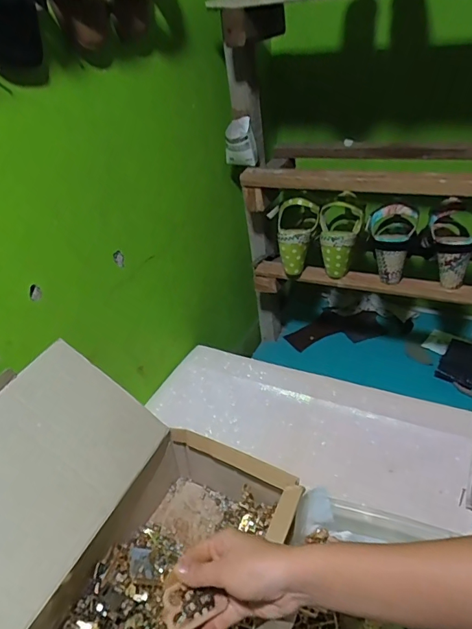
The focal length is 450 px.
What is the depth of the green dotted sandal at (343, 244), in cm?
83.5
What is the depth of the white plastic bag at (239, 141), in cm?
83.4
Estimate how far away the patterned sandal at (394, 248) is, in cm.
79.6
